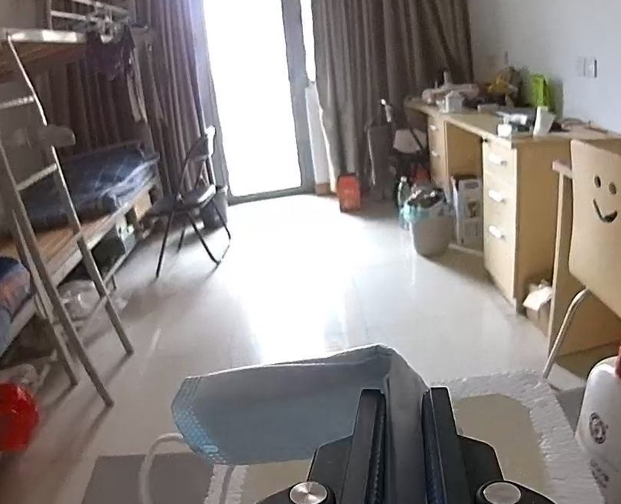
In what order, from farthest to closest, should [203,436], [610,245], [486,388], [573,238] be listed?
[573,238], [610,245], [486,388], [203,436]

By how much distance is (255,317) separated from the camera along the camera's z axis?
2189 millimetres

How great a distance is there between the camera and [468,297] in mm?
2064

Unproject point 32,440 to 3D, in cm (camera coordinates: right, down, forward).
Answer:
(-111.6, 68.2, 149.4)

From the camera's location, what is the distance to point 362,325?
2015mm

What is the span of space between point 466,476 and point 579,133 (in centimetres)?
200.6

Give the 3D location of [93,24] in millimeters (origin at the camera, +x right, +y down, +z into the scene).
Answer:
(-1300, -1291, 2286)

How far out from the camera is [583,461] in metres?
0.169

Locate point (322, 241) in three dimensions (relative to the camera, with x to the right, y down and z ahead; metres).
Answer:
(0.072, -0.065, 2.915)

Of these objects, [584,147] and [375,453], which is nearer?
[375,453]

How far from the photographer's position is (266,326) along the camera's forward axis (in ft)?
6.932

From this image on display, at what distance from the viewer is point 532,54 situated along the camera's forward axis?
7.586ft

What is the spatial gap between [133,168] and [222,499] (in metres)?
3.221

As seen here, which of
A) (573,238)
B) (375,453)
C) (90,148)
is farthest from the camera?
(90,148)

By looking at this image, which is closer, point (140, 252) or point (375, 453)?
point (375, 453)

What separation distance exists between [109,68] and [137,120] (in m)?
0.653

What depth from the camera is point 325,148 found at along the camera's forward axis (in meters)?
3.694

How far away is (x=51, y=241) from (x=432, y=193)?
207.7cm

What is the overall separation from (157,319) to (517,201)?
1.770m

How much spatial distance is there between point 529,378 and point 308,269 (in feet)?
7.754

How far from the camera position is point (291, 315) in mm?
2160

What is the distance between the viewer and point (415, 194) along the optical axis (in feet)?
8.257

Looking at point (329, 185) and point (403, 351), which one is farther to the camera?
point (329, 185)
